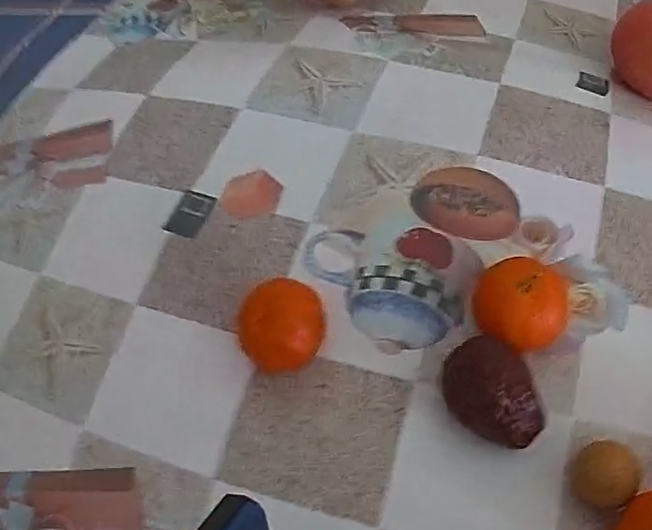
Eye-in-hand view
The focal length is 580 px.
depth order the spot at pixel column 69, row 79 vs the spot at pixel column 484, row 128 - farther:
the spot at pixel column 69, row 79
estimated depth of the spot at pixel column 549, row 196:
10.4 inches
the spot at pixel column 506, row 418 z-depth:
7.5 inches
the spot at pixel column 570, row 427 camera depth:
8.1 inches
